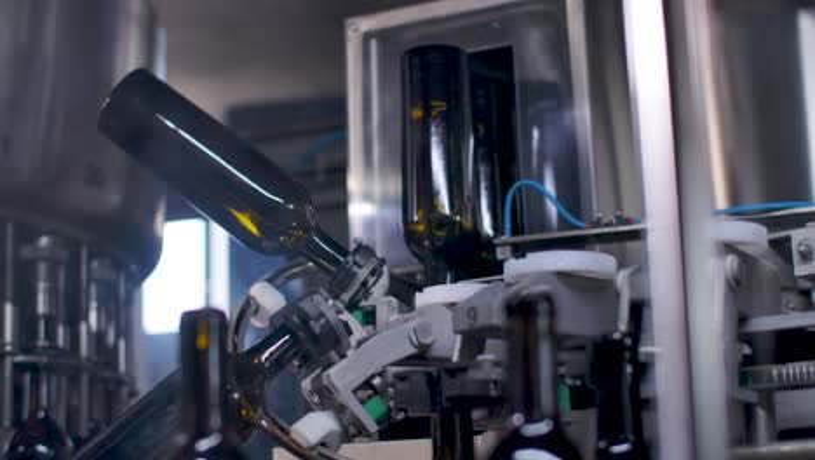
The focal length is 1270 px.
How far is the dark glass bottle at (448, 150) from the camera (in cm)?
97.4
